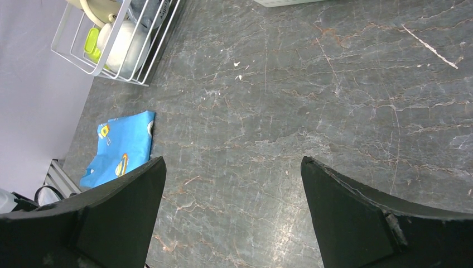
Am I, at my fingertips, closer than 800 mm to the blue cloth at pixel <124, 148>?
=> Yep
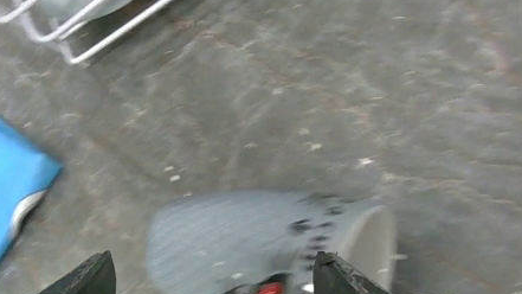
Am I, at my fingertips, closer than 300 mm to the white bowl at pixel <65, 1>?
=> Yep
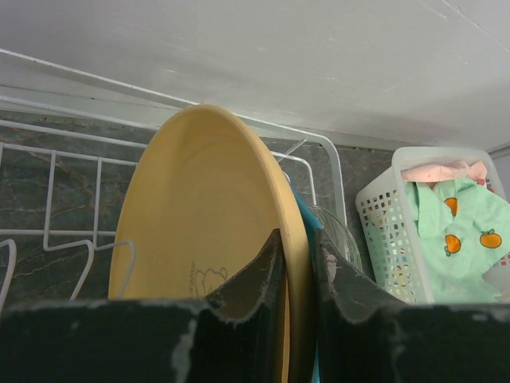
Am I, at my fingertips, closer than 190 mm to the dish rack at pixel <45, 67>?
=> Nope
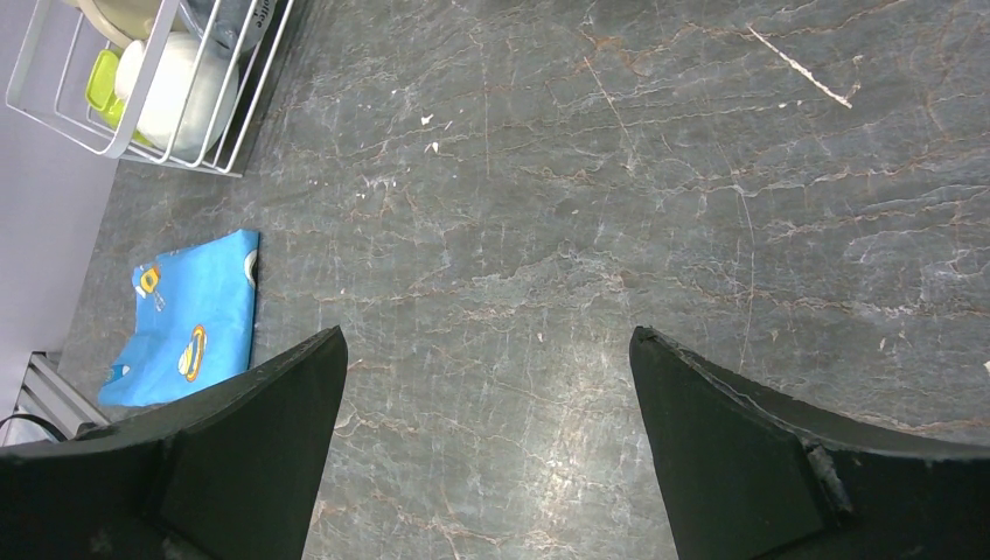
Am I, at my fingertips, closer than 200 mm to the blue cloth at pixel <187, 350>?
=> Nope
